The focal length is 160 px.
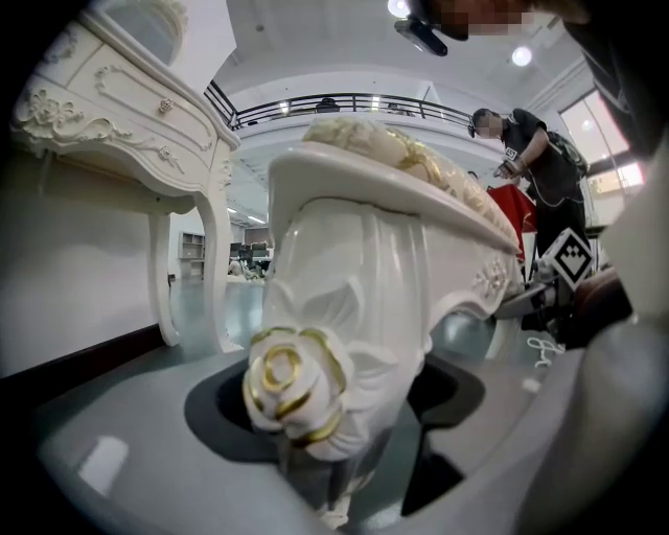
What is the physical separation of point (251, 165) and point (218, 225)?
3.607 m

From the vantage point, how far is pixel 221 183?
36.3 cm

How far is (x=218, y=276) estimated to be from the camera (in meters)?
0.373

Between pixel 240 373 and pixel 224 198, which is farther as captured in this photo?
pixel 224 198

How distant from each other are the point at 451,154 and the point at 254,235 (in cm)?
586.4

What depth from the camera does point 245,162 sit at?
2.690 meters

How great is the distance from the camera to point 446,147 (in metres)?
1.992

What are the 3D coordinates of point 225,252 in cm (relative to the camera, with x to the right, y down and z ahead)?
(-31.6, -4.0, 38.8)

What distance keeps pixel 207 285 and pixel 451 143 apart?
11.751 feet

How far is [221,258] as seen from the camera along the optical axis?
14.81 inches

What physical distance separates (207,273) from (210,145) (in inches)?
13.69

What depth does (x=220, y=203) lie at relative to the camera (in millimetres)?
366

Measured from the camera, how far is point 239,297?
149.7 centimetres

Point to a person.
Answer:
[528,145]

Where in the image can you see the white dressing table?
[116,105]

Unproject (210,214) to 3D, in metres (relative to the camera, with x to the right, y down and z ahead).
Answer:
(-0.343, -0.141, 0.348)

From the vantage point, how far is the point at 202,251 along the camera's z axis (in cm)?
299.1
